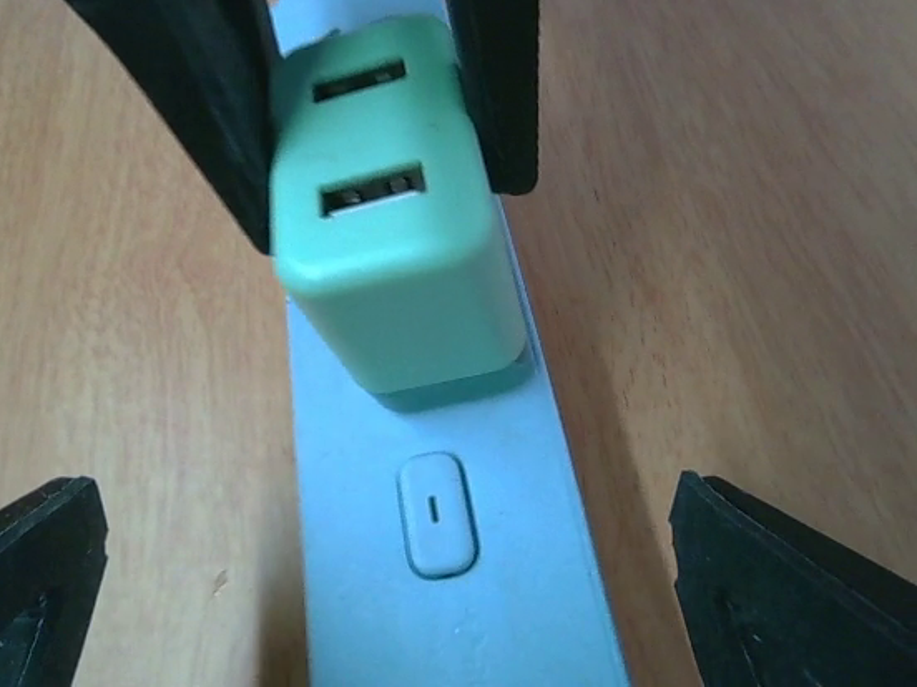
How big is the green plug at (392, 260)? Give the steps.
Actual size ≈ 5.0 cm
Edge pixels: (331, 36), (427, 385)
Apparent size = √((427 - 331)² + (385 - 36)²) = 362 px
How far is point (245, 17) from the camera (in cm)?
8.9
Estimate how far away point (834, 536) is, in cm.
11.3
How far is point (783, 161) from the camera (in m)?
0.151
